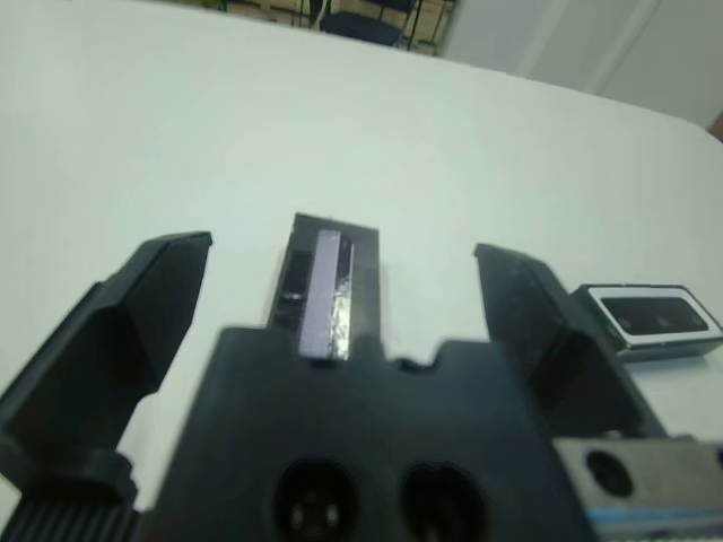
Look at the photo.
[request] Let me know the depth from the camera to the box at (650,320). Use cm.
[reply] Roughly 20.8 centimetres.
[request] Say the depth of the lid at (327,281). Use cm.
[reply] Roughly 17.1 centimetres.
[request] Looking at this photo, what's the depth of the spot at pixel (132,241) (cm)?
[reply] Roughly 19.4 centimetres.
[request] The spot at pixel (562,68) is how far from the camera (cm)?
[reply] Roughly 216.5 centimetres.
